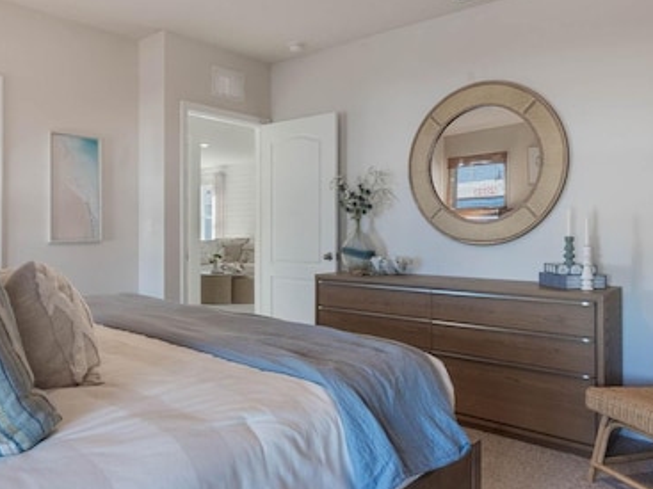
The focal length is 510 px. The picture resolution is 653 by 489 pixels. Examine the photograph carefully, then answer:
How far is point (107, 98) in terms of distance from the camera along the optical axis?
3.60 meters

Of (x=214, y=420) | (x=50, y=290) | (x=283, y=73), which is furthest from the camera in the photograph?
(x=283, y=73)

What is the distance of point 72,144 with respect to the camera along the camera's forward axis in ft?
11.1

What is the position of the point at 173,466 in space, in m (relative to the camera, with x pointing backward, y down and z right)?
(-0.87, 0.37, -0.26)

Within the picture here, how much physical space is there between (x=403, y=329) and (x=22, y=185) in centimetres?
255

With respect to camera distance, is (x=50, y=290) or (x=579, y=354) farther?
(x=579, y=354)

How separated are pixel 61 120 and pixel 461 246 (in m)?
2.79

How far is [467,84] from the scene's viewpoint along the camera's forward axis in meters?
3.34

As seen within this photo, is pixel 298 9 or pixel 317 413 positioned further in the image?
pixel 298 9

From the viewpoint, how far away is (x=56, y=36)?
3.29 meters

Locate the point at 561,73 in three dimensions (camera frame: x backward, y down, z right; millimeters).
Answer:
(-3010, -992, 1353)

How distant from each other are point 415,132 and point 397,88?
0.36 meters

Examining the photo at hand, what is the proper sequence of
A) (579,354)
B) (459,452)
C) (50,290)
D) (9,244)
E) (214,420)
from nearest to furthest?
(214,420) → (50,290) → (459,452) → (579,354) → (9,244)

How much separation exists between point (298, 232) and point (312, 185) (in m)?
0.39

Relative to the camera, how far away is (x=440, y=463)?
54.6 inches

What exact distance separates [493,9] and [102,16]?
8.31 feet

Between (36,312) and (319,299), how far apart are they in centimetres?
247

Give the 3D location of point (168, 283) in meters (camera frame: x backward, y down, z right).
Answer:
(-3.64, 0.28, -1.14)

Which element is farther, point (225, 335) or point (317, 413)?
point (225, 335)

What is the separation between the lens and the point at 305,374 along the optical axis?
1283 mm

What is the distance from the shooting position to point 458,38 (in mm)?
3373

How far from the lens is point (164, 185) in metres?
3.63

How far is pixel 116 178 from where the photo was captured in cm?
369
